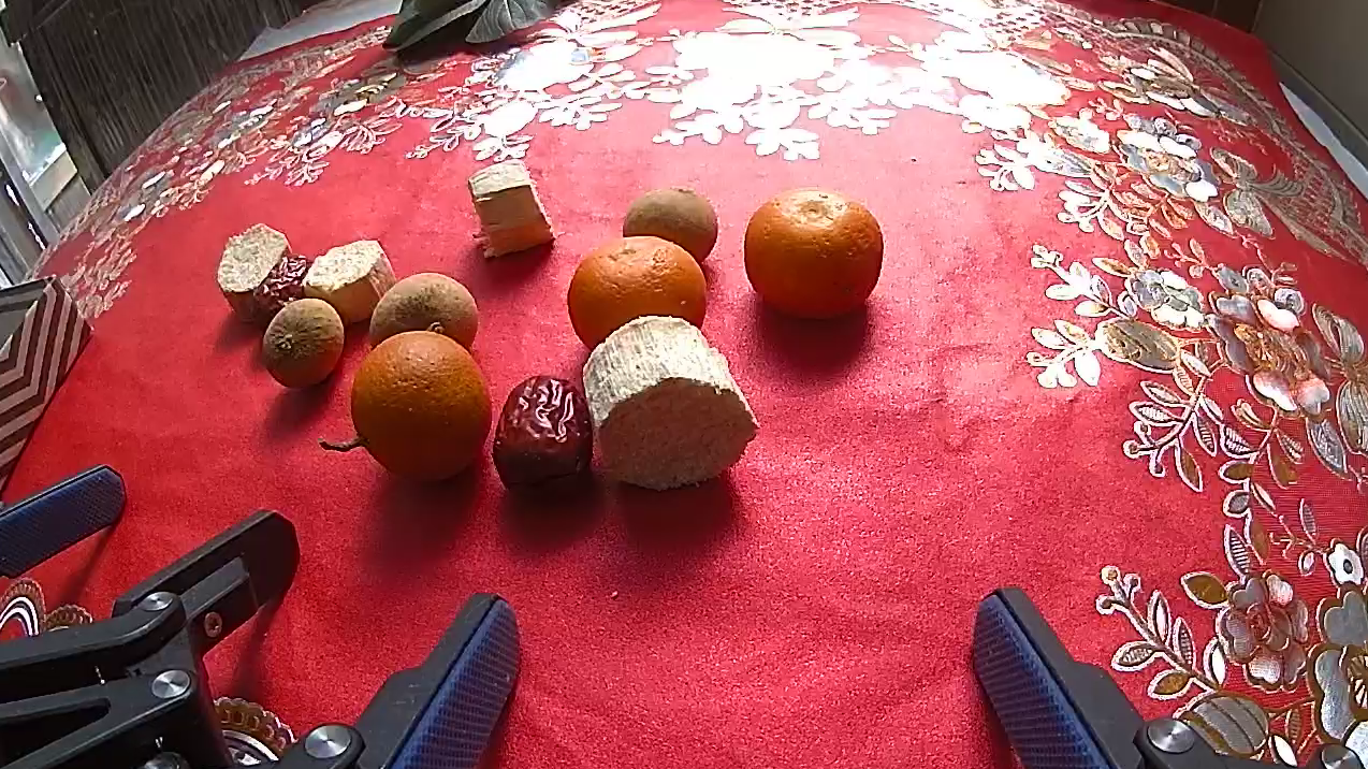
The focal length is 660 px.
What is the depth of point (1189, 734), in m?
0.067
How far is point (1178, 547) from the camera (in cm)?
12.1
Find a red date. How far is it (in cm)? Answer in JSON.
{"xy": [542, 433], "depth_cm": 13.0}
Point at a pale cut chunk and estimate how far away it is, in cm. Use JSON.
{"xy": [668, 406], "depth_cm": 12.2}
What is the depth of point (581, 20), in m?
0.312
